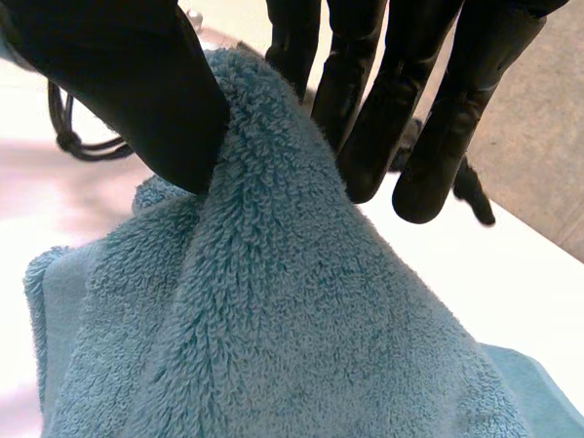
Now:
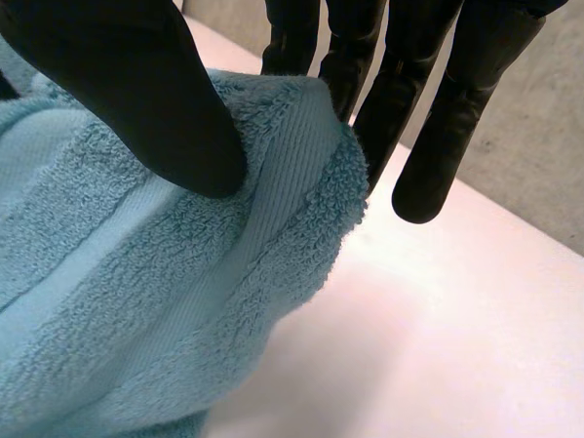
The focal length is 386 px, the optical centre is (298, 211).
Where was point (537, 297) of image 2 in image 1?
out of view
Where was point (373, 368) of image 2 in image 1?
out of view
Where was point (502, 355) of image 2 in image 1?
out of view
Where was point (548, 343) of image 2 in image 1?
out of view
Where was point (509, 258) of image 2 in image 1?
out of view
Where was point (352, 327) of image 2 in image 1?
out of view
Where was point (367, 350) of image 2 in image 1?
out of view
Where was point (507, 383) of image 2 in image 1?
out of view
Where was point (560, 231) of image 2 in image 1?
out of view
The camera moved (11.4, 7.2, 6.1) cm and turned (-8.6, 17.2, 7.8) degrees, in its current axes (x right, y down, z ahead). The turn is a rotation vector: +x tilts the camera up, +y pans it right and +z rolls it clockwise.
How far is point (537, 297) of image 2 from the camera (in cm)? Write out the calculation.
In image 1: out of view, so can't triangulate
Depth by eye ≈ 47.0 cm
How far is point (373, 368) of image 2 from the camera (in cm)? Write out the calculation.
In image 1: out of view, so can't triangulate
Depth by eye ≈ 32.2 cm
